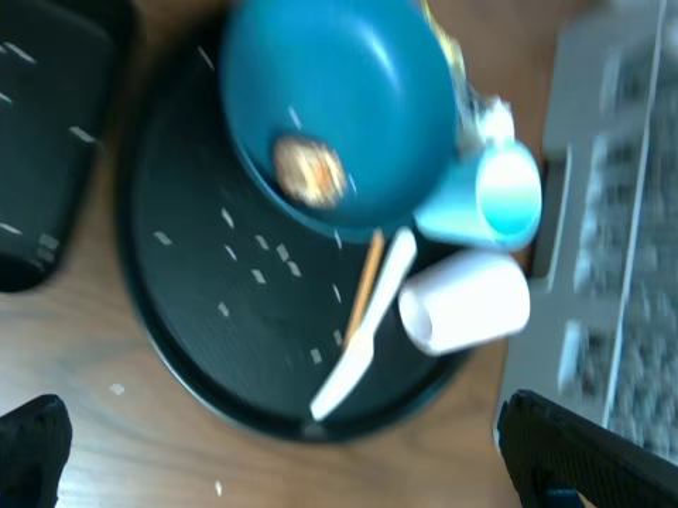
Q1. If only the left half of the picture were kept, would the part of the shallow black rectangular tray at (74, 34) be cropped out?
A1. no

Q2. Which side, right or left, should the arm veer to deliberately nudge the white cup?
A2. right

